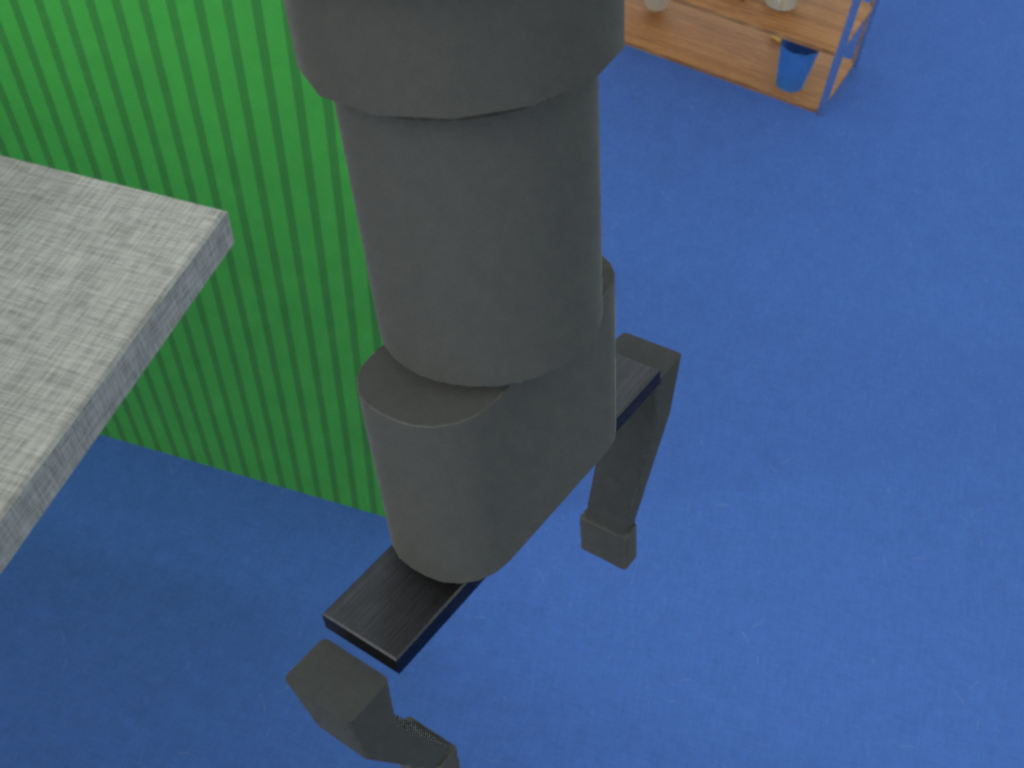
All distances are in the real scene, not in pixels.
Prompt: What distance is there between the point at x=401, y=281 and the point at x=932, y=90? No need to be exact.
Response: about 236 centimeters

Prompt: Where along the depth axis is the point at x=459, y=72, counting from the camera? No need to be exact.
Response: about 17 centimeters

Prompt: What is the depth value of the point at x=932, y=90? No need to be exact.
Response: about 228 centimeters

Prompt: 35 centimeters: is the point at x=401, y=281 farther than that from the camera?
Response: no

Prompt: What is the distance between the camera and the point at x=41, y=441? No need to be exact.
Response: about 53 centimeters

